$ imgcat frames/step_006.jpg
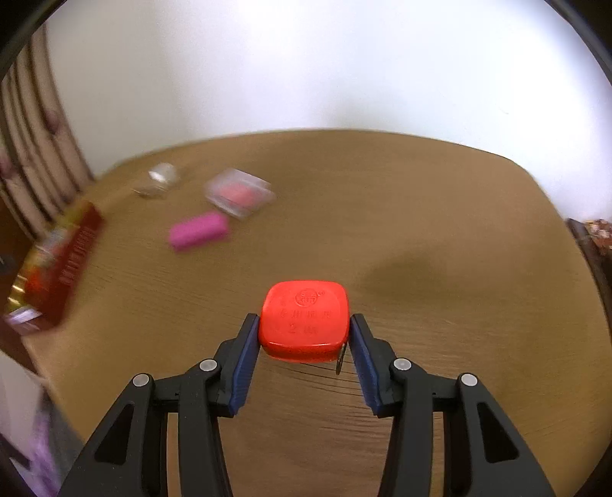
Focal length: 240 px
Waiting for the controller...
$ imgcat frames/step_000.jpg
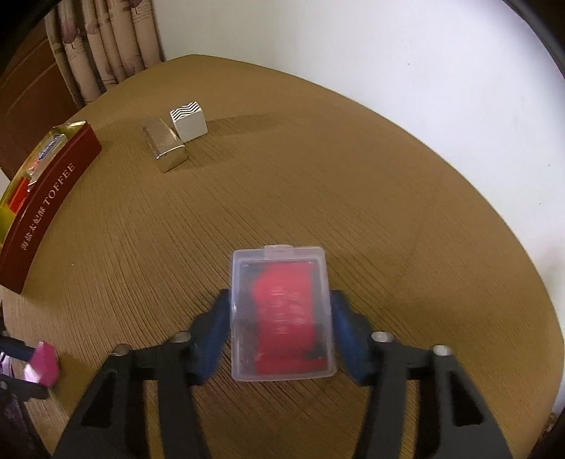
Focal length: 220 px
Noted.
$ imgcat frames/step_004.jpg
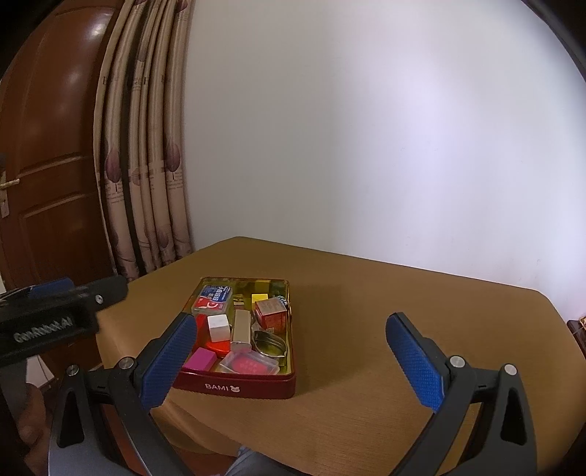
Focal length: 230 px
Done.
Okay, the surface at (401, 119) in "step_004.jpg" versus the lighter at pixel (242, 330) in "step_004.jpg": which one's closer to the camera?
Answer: The lighter at pixel (242, 330) in "step_004.jpg".
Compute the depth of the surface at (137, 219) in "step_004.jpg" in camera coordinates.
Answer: 32.5 inches.
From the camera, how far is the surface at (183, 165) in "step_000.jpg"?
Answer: 6.8 inches.
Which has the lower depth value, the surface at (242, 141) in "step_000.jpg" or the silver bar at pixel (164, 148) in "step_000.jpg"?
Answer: The silver bar at pixel (164, 148) in "step_000.jpg".
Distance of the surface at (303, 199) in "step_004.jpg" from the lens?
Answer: 28.1 inches.
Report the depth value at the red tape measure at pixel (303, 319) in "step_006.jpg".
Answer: 4.4 inches.
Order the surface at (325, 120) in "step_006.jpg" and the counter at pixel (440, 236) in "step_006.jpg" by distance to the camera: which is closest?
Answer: The counter at pixel (440, 236) in "step_006.jpg".
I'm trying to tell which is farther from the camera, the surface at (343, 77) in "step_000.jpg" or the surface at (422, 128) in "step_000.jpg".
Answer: The surface at (343, 77) in "step_000.jpg".
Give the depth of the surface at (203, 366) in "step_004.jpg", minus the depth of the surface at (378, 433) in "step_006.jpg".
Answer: 5.8 inches.
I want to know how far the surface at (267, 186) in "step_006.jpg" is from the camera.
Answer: 13.3 inches.
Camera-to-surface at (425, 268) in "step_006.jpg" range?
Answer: 8.6 inches.
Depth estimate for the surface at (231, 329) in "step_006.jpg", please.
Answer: 7.8 inches.
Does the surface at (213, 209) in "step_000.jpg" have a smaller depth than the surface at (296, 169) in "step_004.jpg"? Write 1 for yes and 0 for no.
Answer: 1
